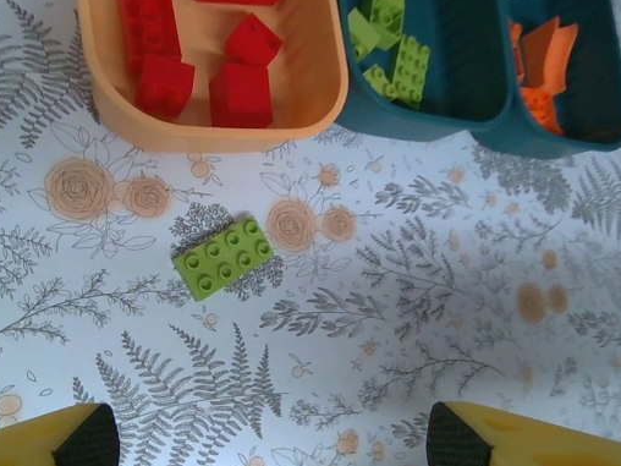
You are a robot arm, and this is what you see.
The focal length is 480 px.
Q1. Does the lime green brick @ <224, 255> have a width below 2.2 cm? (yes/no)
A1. No.

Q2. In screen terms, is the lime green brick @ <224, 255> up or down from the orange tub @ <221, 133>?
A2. down

